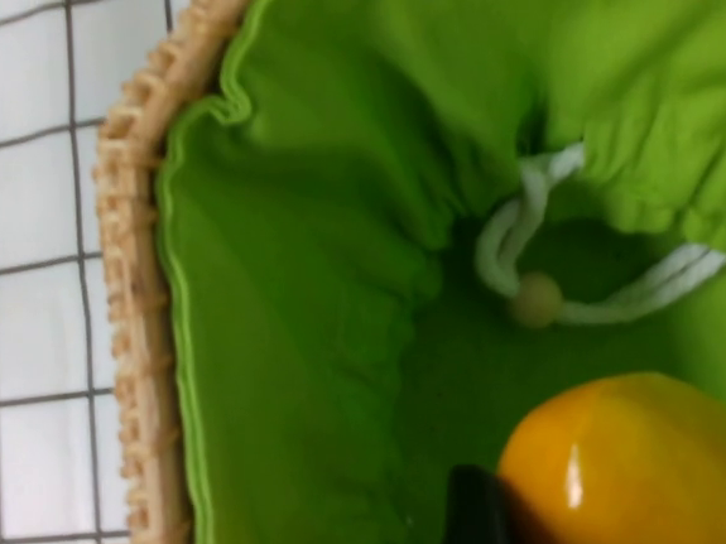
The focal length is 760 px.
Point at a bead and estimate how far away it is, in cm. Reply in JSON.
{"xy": [537, 299], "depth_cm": 19.9}
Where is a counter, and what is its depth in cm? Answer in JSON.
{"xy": [25, 317], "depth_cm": 28.1}
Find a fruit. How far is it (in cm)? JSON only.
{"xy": [631, 494], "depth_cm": 10.1}
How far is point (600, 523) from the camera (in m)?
0.10
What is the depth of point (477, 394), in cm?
21.8
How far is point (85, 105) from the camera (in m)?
0.28
